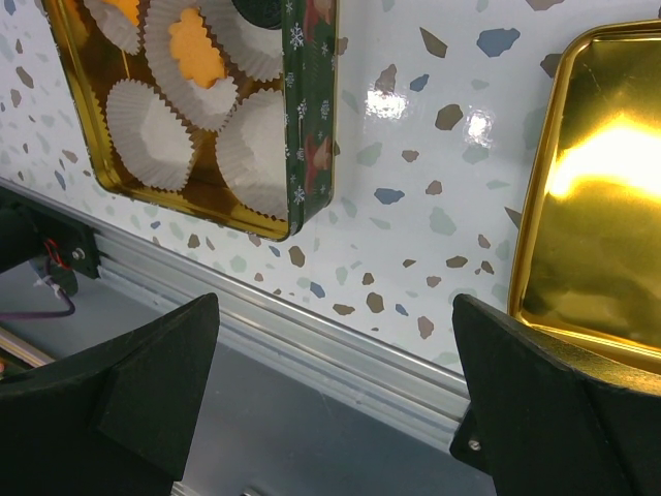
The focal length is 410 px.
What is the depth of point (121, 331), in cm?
51.5
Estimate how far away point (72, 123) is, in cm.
36.3
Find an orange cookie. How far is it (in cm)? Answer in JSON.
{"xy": [200, 61], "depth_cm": 24.8}
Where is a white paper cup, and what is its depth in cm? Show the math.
Location: (251, 157)
Edges: (248, 99), (253, 209)
Apparent size = sqrt((253 - 248)**2 + (209 - 99)**2) = 110 px
Physical size ~ 7.3 cm
Distance from the camera = focal length * physical size / apparent size = 410 * 7.3 / 110 = 27.2 cm
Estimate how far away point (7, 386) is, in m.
0.07
